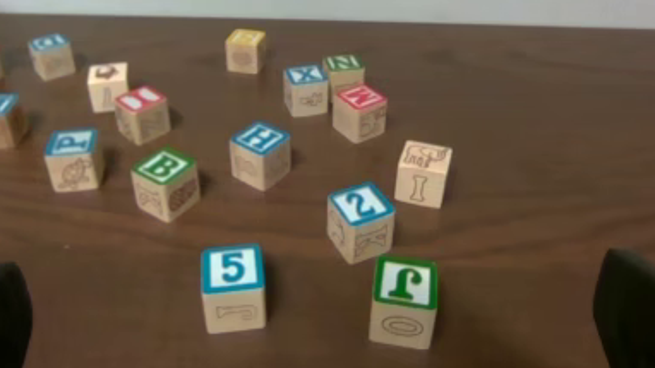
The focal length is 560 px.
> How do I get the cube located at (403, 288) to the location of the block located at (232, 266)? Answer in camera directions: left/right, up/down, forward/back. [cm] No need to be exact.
left by 8 centimetres, up by 1 centimetre, forward by 1 centimetre
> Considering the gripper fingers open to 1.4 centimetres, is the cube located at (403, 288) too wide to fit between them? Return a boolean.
true
